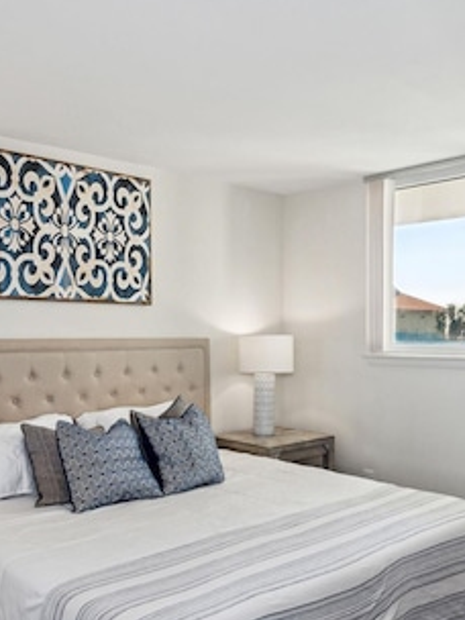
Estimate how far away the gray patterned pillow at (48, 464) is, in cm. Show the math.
Edge pixels: (38, 425), (54, 505)
Real size ~ 35.9 cm
Size in the image = sqrt((54 - 38)**2 + (505 - 425)**2) = 82 px
Focal length ~ 660 px
Depth = focal length * real size / size in the image = 660 * 35.9 / 82 = 289.0 cm
